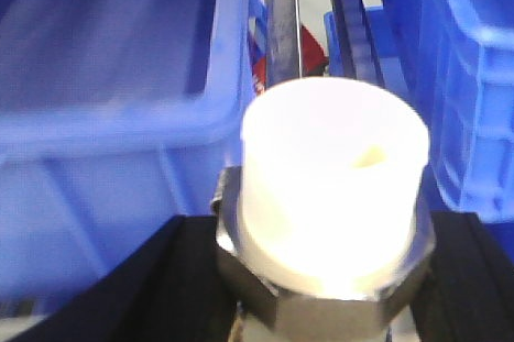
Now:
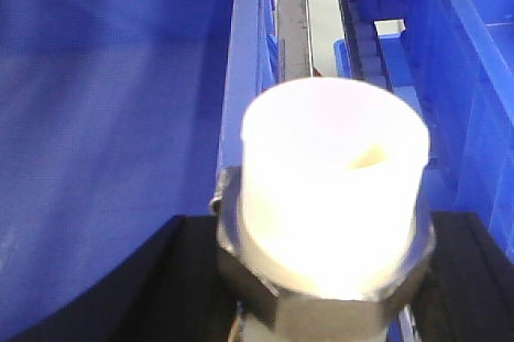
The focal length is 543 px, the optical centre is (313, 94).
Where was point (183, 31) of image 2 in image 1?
out of view
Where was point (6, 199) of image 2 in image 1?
[35, 103]
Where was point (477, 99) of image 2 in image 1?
out of view
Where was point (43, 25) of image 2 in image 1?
out of view
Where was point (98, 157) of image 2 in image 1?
[113, 72]
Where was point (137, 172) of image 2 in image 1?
[147, 82]
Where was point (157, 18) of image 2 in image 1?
out of view
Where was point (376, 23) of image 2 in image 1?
out of view
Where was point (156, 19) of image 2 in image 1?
out of view
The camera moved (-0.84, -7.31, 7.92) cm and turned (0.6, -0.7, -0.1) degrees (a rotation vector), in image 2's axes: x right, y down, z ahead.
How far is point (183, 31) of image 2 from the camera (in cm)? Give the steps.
In image 1: out of view, so can't triangulate
Estimated depth ≈ 60.5 cm
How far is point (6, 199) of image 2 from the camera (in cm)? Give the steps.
In image 1: (35, 103)
Lens distortion: small
With the camera's turn undone = (35, 103) rotated by (-0.6, 0.7, 0.1) degrees = (43, 108)
Shift in y = 108 - 199 = -91 px
Pixels from centre = 108 - 94 = 14 px
Depth = (focal length · move down - pixels from centre · move ahead) / shift = (543 · (-7.31) - 14 · 7.92) / (-91) = (-3969.33 - 110.88) / (-91) = -4080.21 / (-91) = 44.8 cm
